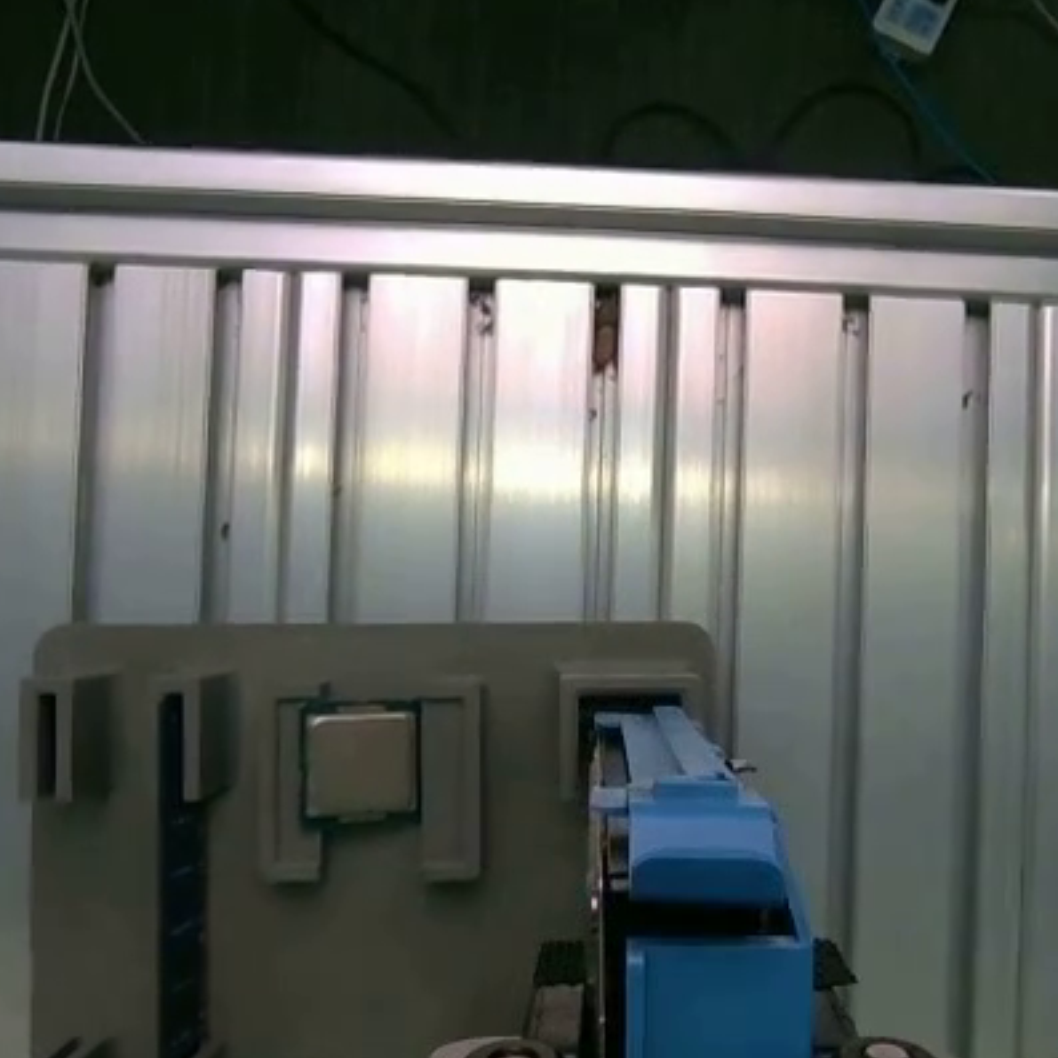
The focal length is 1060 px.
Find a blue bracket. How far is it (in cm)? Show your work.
Location: (699, 955)
Edge pixels: (626, 954), (812, 937)
Size in pixels = √((812 − 626)² + (954 − 937)²) = 187 px
True size ≈ 2.1 cm
Depth = focal length × true size / size in pixels = 1060 × 2.1 / 187 = 11.9 cm
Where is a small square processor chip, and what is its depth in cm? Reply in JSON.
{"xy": [361, 760], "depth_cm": 31.3}
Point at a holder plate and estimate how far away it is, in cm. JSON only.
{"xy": [129, 955], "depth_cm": 31.5}
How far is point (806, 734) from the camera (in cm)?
33.6
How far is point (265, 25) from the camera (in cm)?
116.3
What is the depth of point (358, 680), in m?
0.319
